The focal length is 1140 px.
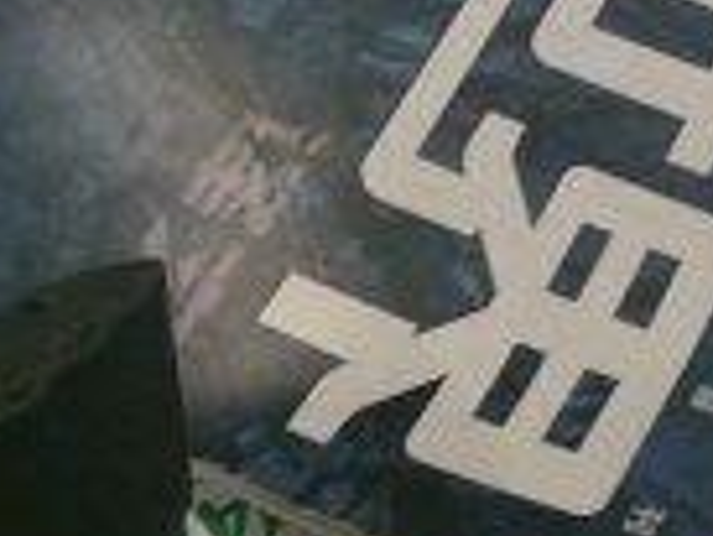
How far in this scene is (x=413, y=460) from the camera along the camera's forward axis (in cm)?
10.7

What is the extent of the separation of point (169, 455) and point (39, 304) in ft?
0.05

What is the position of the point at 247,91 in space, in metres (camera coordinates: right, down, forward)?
(-0.011, -0.019, 0.128)

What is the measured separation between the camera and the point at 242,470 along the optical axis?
0.11 m

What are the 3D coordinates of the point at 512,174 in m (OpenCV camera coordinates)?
(0.017, -0.010, 0.118)

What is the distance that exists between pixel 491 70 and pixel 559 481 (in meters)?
0.05

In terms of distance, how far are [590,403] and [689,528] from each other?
0.01 metres

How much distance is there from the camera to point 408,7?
12.9cm

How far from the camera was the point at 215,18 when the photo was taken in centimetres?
13.2

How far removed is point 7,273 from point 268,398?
0.03 metres

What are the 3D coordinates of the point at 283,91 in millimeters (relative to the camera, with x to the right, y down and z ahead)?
(-7, -19, 127)

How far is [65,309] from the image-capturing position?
0.08 m

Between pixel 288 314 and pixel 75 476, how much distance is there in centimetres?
4.1

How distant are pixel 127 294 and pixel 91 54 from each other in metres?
0.06

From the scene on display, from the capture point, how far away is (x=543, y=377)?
10.8 cm

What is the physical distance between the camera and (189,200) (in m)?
0.12

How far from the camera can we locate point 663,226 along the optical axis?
0.370 ft

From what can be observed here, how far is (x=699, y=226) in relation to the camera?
0.368 feet
